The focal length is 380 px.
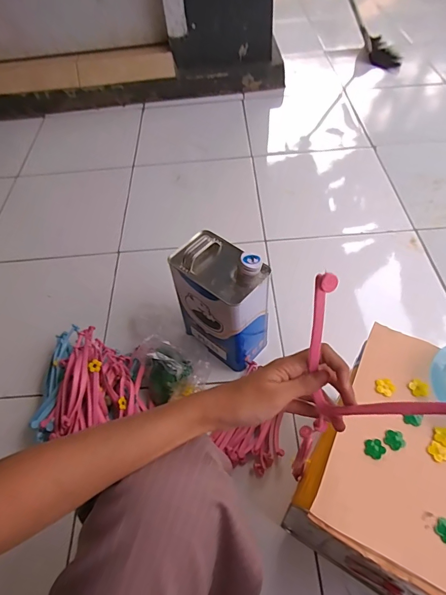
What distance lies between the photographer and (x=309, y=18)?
1.861 m

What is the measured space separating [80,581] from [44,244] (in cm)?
109.0

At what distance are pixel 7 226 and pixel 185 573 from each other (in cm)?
112.9

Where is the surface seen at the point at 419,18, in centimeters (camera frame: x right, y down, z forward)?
(99.3, -140.6, 190.0)

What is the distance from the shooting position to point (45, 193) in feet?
3.888

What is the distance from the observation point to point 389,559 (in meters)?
0.381

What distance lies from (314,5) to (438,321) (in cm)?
177.2

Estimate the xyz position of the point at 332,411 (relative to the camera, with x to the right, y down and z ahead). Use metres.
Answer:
(0.099, 0.103, 0.341)

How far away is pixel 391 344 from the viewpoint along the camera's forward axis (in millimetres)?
517

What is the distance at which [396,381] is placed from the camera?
492mm

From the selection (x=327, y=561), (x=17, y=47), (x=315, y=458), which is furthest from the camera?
(x=17, y=47)

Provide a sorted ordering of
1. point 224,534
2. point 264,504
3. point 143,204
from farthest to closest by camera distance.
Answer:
point 143,204, point 264,504, point 224,534

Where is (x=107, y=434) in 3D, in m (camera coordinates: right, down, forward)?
(-0.089, 0.106, 0.291)

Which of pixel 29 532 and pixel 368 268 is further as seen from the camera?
pixel 368 268

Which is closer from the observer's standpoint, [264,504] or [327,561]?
[327,561]

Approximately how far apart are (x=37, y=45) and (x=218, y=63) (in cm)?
63.5

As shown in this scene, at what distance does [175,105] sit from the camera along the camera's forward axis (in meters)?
1.404

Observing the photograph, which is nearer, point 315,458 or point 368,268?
point 315,458

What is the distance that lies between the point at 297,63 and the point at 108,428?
1.718 metres

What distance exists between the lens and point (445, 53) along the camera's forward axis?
1896 mm

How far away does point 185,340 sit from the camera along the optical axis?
2.607 feet

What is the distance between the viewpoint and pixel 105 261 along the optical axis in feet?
3.368

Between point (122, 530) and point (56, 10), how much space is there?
159.1 cm
